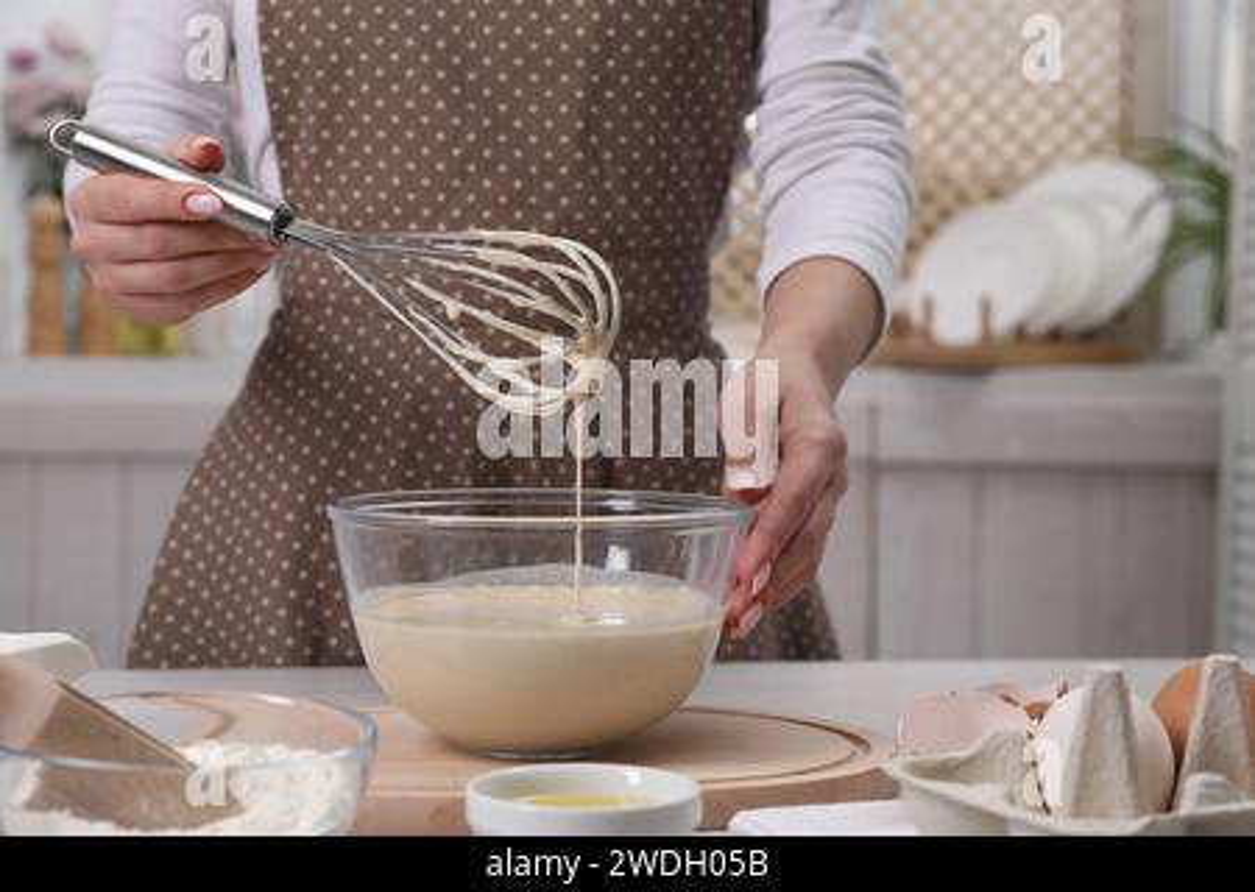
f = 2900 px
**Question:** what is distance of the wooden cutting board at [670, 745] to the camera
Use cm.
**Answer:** about 150.0 centimeters

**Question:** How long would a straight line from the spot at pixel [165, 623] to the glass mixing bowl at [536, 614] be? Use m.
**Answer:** about 0.586 meters

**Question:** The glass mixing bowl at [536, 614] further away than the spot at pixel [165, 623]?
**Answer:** no

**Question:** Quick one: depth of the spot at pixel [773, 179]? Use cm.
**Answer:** about 191.7 centimeters

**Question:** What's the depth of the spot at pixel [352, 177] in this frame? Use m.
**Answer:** about 1.933 meters

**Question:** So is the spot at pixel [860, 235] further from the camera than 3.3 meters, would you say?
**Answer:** no

